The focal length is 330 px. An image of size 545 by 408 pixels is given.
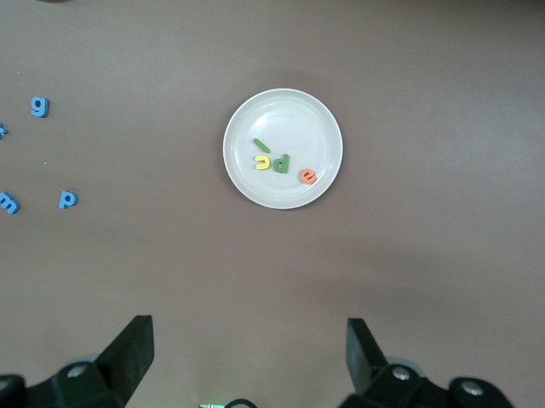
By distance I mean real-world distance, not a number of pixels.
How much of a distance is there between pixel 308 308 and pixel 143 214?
0.35 metres

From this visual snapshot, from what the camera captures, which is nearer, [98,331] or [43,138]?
[43,138]

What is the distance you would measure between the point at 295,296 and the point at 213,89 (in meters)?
0.40

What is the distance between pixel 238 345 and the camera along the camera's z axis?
64.4 centimetres

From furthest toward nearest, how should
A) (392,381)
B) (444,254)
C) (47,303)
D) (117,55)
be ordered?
(47,303)
(444,254)
(117,55)
(392,381)

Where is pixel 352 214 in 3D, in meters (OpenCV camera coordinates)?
(0.140, 0.017, 0.588)

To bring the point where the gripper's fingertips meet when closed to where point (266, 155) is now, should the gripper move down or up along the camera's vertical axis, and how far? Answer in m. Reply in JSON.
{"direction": "up", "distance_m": 0.145}

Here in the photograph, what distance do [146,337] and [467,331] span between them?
0.67m

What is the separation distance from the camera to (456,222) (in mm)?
586

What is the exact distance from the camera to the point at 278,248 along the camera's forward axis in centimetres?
60.0

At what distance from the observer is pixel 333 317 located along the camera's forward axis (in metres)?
0.63

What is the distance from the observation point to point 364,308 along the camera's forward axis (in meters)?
0.62

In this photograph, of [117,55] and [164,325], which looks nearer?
[117,55]

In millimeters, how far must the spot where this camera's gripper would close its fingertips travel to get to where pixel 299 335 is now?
512

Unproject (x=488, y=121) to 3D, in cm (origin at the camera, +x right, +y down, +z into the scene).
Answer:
(36.1, -14.3, 55.2)

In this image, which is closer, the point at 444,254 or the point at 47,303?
the point at 444,254

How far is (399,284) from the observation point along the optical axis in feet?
2.00

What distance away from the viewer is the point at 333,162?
0.56m

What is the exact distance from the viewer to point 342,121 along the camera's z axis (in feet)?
1.83

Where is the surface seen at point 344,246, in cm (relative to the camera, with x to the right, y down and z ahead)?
(12.7, 7.6, 60.0)

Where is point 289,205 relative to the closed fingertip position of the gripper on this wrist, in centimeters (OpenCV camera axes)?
(3.7, -6.0, 40.6)

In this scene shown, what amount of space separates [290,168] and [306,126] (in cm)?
7.7

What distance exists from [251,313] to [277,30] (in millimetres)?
503

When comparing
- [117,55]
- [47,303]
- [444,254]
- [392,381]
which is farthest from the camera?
[47,303]

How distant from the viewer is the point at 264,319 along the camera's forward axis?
0.63m

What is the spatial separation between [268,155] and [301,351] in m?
0.38

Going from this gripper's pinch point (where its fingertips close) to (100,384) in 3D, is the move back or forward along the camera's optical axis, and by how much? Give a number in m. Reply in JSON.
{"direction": "back", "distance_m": 0.061}
